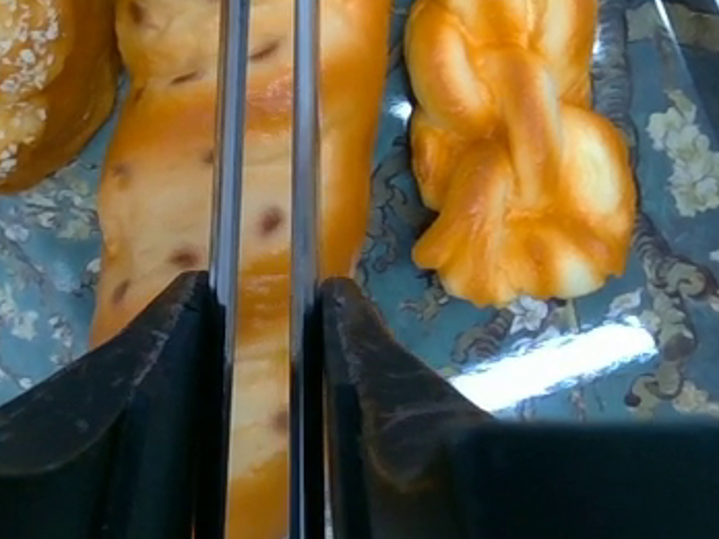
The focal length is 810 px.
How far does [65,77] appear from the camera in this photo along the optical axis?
0.231 metres

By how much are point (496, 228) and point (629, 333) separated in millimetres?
69

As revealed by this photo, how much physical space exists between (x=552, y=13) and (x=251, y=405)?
15.0 centimetres

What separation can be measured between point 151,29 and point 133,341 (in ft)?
0.494

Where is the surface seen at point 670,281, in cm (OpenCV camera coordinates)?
(10.6, 0.4, 28.7)

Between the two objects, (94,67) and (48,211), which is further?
(48,211)

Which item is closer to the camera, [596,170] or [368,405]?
[368,405]

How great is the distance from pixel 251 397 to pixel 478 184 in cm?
9.5

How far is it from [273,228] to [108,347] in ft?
0.386

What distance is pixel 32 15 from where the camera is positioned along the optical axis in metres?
0.202

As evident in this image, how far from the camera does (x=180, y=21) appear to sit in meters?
0.228

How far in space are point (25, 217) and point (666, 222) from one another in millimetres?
226

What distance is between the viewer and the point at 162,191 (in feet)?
0.766

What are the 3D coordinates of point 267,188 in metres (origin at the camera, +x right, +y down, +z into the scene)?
(-0.025, -0.022, 0.217)

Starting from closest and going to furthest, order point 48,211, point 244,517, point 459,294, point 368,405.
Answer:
point 368,405
point 244,517
point 459,294
point 48,211

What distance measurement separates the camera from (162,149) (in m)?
0.232

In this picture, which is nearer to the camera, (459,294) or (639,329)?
(459,294)

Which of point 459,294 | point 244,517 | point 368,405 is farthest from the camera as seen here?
point 459,294

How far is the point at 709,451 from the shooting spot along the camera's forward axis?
3.5cm

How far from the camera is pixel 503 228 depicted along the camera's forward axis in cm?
26.1

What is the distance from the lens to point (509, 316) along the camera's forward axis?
0.289m

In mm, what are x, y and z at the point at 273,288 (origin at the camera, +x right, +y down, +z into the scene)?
(-24, 5, 223)

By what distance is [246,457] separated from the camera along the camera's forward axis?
0.241 metres
